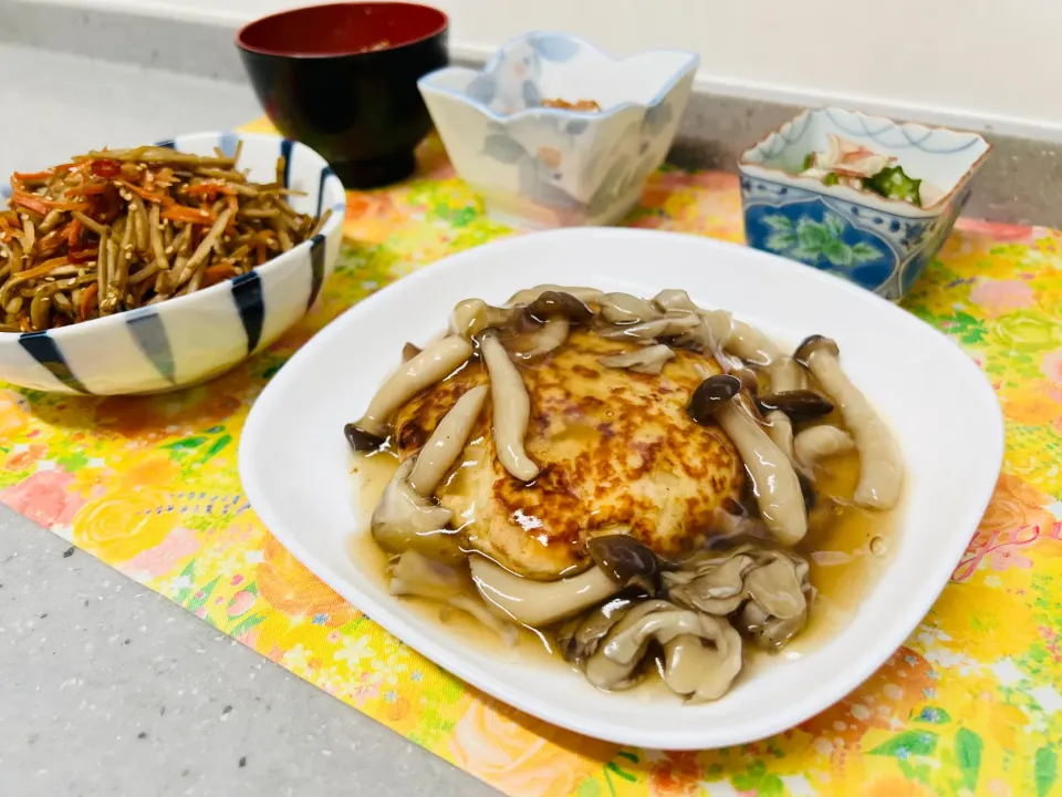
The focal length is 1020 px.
the flower-shaped ceramic bowl near (552, 138) span across (mm): 103
the shimeji mushroom near (569, 590) span across (mm): 20
nearer of the flower-shaped ceramic bowl near (552, 138) and the mushroom near (860, 424): mushroom
the shimeji mushroom near (569, 590) observed depth (mm): 275
